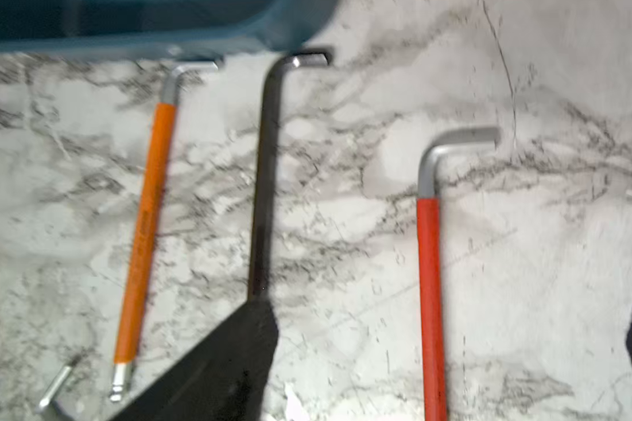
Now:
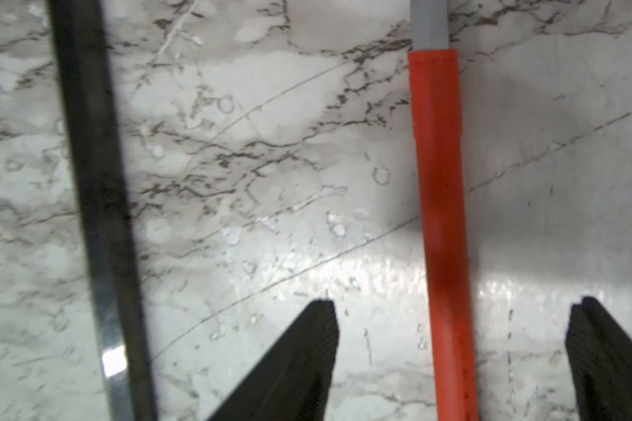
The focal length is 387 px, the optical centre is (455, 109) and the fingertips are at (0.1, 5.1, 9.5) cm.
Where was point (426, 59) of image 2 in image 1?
[424, 201]
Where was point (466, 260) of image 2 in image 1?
[441, 306]
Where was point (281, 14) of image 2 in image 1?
[359, 179]
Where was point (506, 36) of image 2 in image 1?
[460, 191]
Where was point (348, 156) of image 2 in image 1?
[385, 249]
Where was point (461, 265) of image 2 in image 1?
[437, 305]
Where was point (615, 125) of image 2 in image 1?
[511, 234]
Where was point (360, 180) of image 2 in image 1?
[389, 262]
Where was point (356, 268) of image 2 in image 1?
[384, 312]
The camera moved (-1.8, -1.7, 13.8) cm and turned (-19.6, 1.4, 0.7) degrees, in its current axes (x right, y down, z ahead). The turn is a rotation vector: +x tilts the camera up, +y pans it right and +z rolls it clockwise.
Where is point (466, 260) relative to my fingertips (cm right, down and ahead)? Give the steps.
Match in image 1: (441, 306)
Lens distortion: small, but non-square pixels can throw off triangulation
Depth by eye: about 11.2 cm
Right of the camera: about 0.3 cm
Down from the camera: about 4.1 cm
Offset = (right, down, depth) - fingertips = (0.3, 4.1, 11.2) - (0.1, 5.1, 9.5) = (0.2, -1.0, 1.7) cm
Would the fingertips close on that exact spot? no
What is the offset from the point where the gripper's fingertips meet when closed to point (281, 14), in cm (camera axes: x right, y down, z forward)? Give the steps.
Match in image 1: (359, 179)
Lens distortion: small
With the camera's turn undone = (359, 179) rotated by (19.6, -1.4, -0.7) degrees = (349, 47)
Shift in x = 349 - 281 = 68 px
Pixels from centre = 349 - 455 = -106 px
Depth = (focal length * move right - pixels from centre * move ahead) / shift = (387 * (-1.8) - (-106) * 13.8) / 68 = (-696.6 - (-1462.8)) / 68 = 766.2 / 68 = 11.3 cm
Right of the camera: about -5.0 cm
Down from the camera: about -2.5 cm
Offset = (right, down, depth) - fingertips = (-5.0, -2.5, 11.3) - (0.1, 5.1, 9.5) = (-5.1, -7.6, 1.8) cm
Would the fingertips close on that exact spot? no
